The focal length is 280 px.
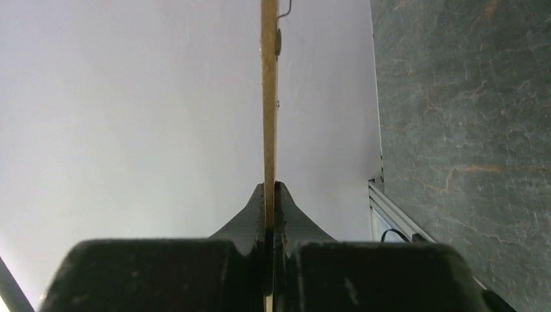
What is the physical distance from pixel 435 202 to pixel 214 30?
521mm

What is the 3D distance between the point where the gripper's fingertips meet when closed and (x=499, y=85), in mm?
281

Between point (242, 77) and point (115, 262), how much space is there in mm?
609

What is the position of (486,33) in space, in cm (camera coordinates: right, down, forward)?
(21.7, -12.6, 28.4)

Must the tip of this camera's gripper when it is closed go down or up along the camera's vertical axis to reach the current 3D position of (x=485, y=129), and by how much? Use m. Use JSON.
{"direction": "up", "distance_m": 0.047}

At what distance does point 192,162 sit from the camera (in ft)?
2.157

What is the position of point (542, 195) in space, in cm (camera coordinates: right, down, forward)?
(25.3, 3.6, 26.3)

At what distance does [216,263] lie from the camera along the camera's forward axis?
3.2 cm

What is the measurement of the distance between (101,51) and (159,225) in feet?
1.352

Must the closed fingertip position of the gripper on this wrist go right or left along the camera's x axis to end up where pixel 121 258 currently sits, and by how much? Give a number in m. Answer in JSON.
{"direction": "left", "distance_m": 0.016}

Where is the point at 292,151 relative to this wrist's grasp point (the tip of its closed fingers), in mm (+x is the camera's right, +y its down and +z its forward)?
(45, -31, 525)

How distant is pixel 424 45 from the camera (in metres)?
0.385

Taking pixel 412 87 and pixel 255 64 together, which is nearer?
pixel 412 87

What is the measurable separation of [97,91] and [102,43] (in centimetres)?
9.7

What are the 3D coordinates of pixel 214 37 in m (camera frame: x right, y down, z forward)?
(-0.124, -0.248, 0.580)

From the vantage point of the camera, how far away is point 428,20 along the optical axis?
367mm

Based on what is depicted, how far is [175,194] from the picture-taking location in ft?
2.223

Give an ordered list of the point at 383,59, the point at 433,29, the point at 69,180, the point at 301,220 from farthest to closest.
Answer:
1. the point at 69,180
2. the point at 383,59
3. the point at 433,29
4. the point at 301,220

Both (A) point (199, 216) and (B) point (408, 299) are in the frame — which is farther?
(A) point (199, 216)

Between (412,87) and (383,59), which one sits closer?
(412,87)

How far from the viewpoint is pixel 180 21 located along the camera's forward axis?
0.565 m

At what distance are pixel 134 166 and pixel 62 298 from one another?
2.252 ft

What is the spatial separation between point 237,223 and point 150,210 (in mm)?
670

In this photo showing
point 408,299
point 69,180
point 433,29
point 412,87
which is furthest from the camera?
point 69,180

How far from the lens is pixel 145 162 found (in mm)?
647

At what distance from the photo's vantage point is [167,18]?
1.840ft

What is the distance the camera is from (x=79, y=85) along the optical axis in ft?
1.911
